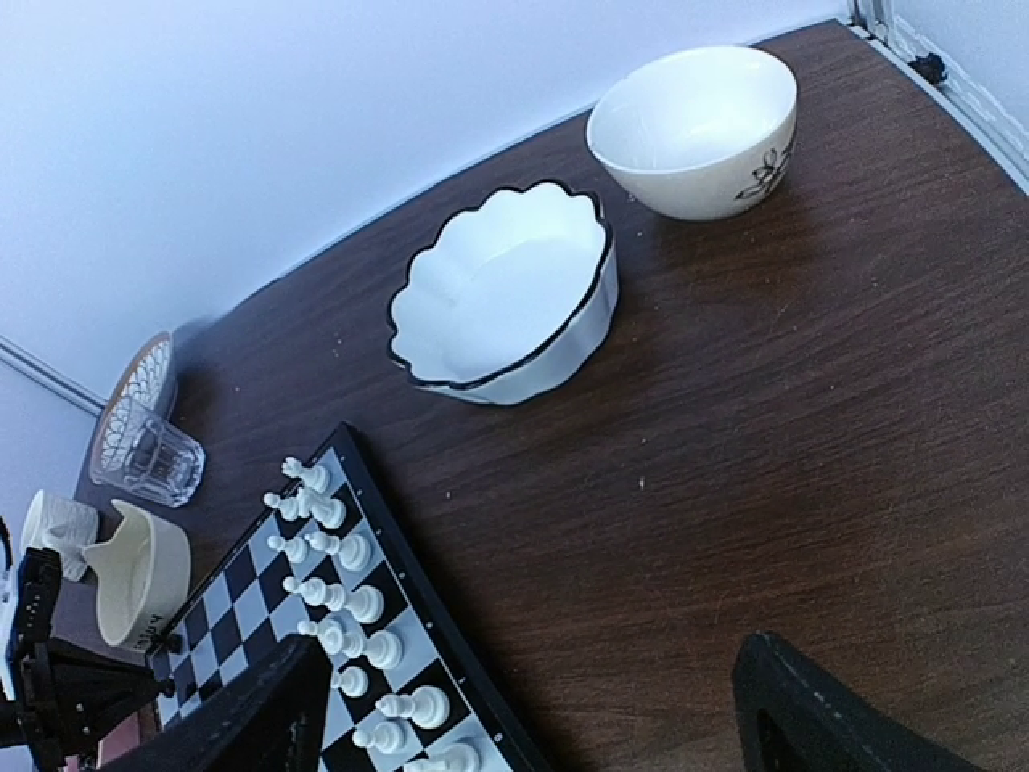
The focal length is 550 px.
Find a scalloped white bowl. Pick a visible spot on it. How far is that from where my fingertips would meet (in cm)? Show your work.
Where the fingertips would meet: pixel (531, 674), depth ≈ 9.2 cm
Scalloped white bowl: pixel (507, 299), depth ≈ 32.6 cm
Forward = object depth − fingertip depth = 32.6 − 9.2 = 23.4 cm
Right of the fingertips ≈ -1.1 cm
Down from the fingertips ≈ -10.4 cm
Distance = √(forward² + right² + down²) = √(23.4² + (-1.1)² + (-10.4)²) = 25.6 cm
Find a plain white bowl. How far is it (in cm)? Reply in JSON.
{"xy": [700, 129], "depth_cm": 29.4}
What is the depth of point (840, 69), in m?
0.298
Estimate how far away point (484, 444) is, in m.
0.292
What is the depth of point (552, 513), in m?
0.252
